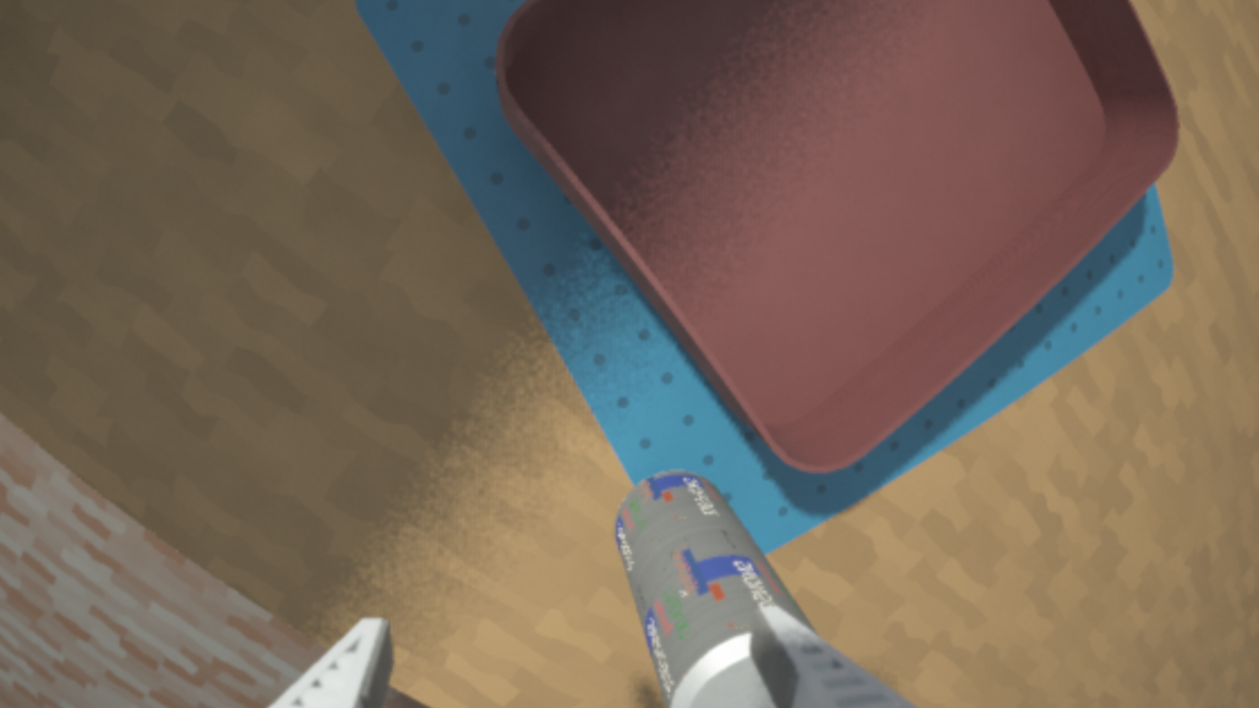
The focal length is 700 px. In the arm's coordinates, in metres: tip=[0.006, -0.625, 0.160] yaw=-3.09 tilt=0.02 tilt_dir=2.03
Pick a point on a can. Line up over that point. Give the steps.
Can: at (702, 614)
Spot straight below the gripper: (540, 407)
Gap right in the image ≈ 0.044 m
Gap up in the image ≈ -0.032 m
Image right, in the arm's axes = (cos(yaw), sin(yaw)) = (cos(-3.09), sin(-3.09)) = (-0.999, -0.052)
Image up, in the arm's axes = (-sin(yaw), cos(yaw)) = (0.052, -0.999)
Move = gap right * image right + gap up * image up = 0.044 * (-0.999, -0.052) + (-0.032) * (0.052, -0.999) = (-0.046, 0.030) m
New position = tip + move = (0.006, -0.625) + (-0.046, 0.030) = (-0.040, -0.595) m
Length of the move = sqrt((-0.046)^2 + 0.030^2) = 0.055 m
Lined up to begin with (within 0.02 m)? 0.055 >= 0.02, so no
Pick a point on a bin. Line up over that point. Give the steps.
Bin: at (842, 131)
Spot straight below the gripper: (540, 407)
Gap right in the image ≈ 0.131 m
Gap up in the image ≈ 0.122 m
Image right, in the arm's axes = (cos(yaw), sin(yaw)) = (cos(-3.09), sin(-3.09)) = (-0.999, -0.052)
Image up, in the arm's axes = (-sin(yaw), cos(yaw)) = (0.052, -0.999)
Move = gap right * image right + gap up * image up = 0.131 * (-0.999, -0.052) + 0.122 * (0.052, -0.999) = (-0.125, -0.129) m
New position = tip + move = (0.006, -0.625) + (-0.125, -0.129) = (-0.119, -0.754) m
Length of the move = sqrt((-0.125)^2 + (-0.129)^2) = 0.180 m
Lined up to begin with (within 0.02 m)? 0.180 >= 0.02, so no
